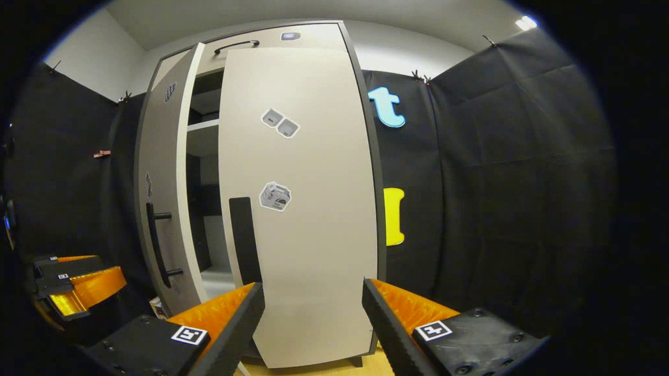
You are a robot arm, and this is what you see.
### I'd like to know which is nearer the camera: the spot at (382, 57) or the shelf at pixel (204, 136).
the shelf at pixel (204, 136)

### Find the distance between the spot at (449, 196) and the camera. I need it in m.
~1.026 m

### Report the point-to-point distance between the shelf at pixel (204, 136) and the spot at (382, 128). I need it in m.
~0.891 m

